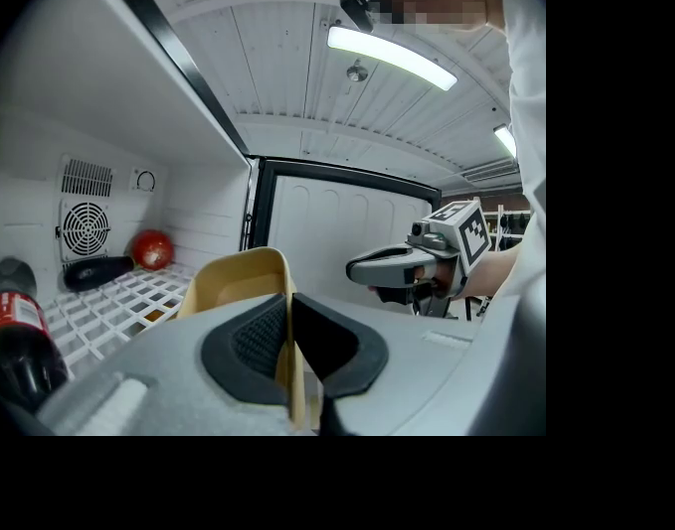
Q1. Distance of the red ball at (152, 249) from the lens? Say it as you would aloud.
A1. twenty-five centimetres

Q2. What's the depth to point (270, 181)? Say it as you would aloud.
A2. twenty-nine centimetres

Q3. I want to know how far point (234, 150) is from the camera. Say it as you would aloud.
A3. twenty-two centimetres

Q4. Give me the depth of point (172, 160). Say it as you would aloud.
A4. twenty-seven centimetres

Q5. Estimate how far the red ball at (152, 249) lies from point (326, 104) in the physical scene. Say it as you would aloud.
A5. two hundred sixty centimetres

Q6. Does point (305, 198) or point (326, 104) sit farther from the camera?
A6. point (326, 104)

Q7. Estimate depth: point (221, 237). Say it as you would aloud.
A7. thirty-one centimetres

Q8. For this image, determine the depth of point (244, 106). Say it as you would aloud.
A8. two hundred twenty-five centimetres

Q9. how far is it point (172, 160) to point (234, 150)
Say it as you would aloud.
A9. sixteen centimetres

